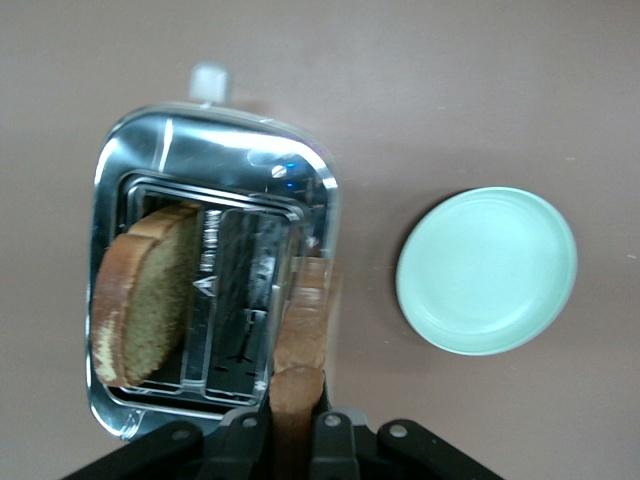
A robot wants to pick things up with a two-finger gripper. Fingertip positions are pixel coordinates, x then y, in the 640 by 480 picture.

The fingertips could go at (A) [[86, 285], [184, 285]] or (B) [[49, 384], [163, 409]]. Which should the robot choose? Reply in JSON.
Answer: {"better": "A", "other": "misses"}

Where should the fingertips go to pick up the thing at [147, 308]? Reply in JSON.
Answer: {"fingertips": [[80, 306], [184, 317]]}

